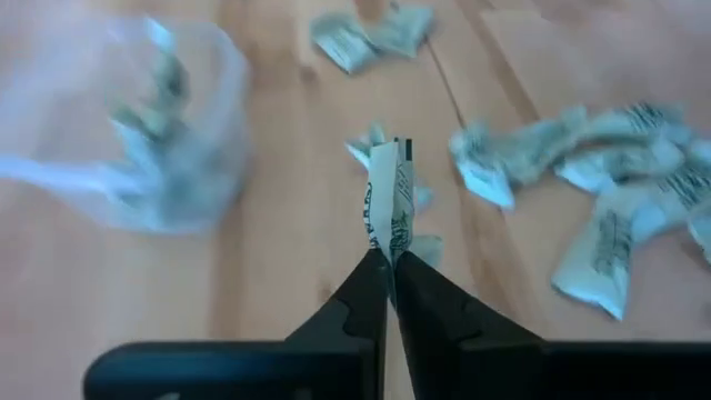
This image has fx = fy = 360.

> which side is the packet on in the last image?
right
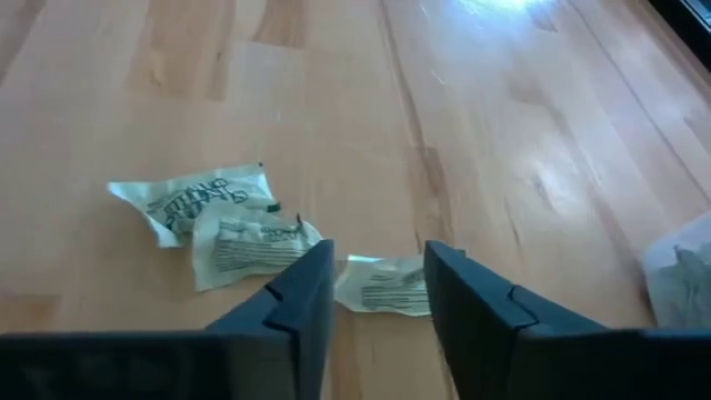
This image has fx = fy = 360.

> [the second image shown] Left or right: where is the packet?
left
